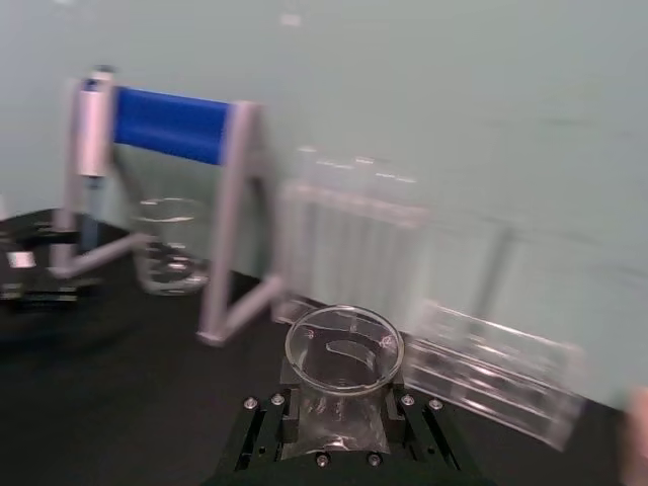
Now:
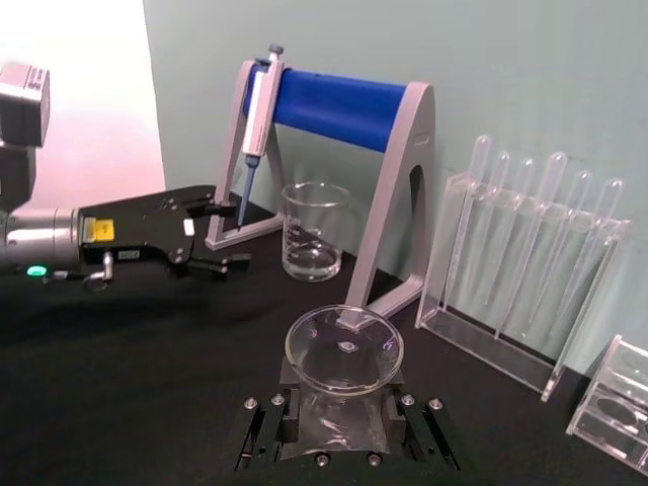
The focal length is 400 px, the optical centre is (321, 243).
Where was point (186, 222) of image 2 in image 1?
[14, 255]
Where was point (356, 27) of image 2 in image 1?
[187, 46]
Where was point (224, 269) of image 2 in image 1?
[74, 298]
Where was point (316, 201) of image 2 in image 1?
[171, 217]
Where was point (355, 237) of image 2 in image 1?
hidden
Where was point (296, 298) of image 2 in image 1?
[158, 314]
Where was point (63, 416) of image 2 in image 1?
out of view
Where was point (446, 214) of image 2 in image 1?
[287, 217]
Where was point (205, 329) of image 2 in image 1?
[58, 364]
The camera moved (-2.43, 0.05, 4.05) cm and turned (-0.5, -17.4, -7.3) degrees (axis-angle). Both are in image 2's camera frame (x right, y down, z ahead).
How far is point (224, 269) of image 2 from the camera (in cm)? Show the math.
Same point in image 1: (74, 298)
Lens distortion: small
With the camera's turn undone = (74, 298) rotated by (0.5, 17.4, 7.3) degrees = (215, 267)
Parallax in x = 215 - 224 = -9 px, too small to triangulate
Depth by eye ≈ 37.2 cm
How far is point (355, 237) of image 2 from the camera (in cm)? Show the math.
Same point in image 1: hidden, so can't triangulate
Depth by eye ≈ 62.3 cm
